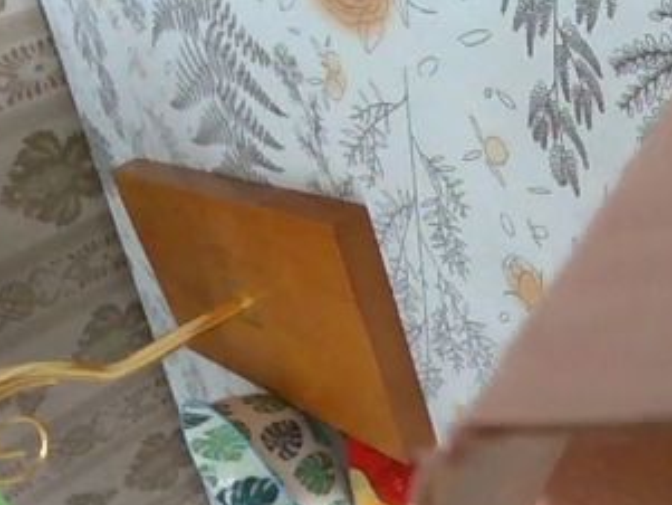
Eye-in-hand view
**Question:** Find the distance between the surface at 373,405 and the camera. [centimeters] No need to be exact.
**Answer:** The surface at 373,405 sits about 38 cm away.

**Question:** Depth check: is the surface at 385,34 in front of the surface at 467,354 from the camera's point of view? (yes/no)
**Answer:** yes

**Question:** Does the gap between the lens and the surface at 327,410 exceed 20 cm? (yes/no)
**Answer:** yes

**Question:** Estimate the camera's range to the surface at 360,195. [centimeters] No need to be exact.
**Answer:** Maybe 34 cm.

